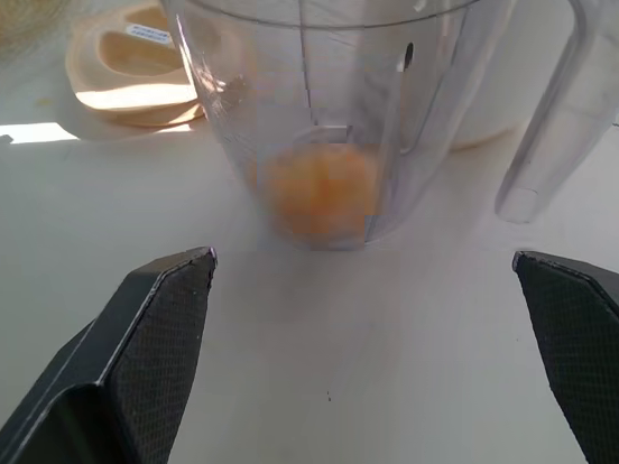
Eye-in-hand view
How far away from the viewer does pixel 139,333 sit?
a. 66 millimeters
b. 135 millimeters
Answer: a. 66 millimeters
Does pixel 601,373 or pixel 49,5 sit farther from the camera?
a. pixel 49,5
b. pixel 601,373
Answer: a. pixel 49,5
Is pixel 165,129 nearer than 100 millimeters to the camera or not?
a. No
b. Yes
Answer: a. No
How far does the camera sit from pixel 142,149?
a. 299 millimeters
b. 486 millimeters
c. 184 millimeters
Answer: a. 299 millimeters
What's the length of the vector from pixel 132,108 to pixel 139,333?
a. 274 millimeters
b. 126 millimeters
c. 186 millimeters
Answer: a. 274 millimeters
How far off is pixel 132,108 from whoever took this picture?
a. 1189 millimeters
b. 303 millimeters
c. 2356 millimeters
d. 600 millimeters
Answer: b. 303 millimeters
